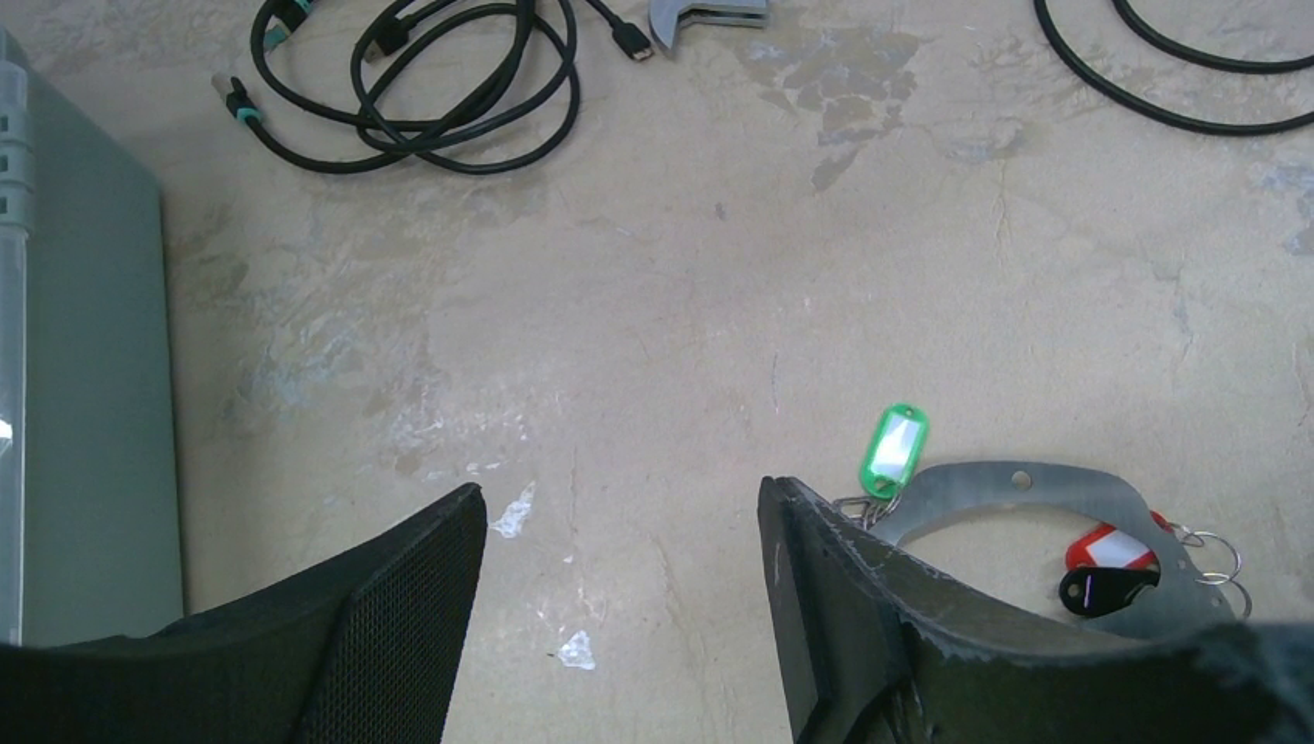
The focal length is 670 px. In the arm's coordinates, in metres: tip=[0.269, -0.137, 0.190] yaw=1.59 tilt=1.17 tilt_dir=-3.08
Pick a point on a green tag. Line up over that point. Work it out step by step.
Green tag: at (887, 471)
Spot straight below the gripper: (682, 548)
Error right in the picture ≈ 0.098 m
Error up in the picture ≈ 0.034 m
Picture right, in the arm's axes = (cos(yaw), sin(yaw)) = (cos(1.59), sin(1.59)) = (-0.019, 1.000)
Picture up, in the arm's axes = (-sin(yaw), cos(yaw)) = (-1.000, -0.019)
Move = error right · picture right + error up · picture up = 0.098 · (-0.019, 1.000) + 0.034 · (-1.000, -0.019) = (-0.036, 0.097) m
New position = tip + move = (0.269, -0.137) + (-0.036, 0.097) = (0.233, -0.040) m
Distance to move = √((-0.036)² + 0.097²) = 0.103 m
Lined up to begin with (within 0.02 m)? 0.103 ≥ 0.02, so no
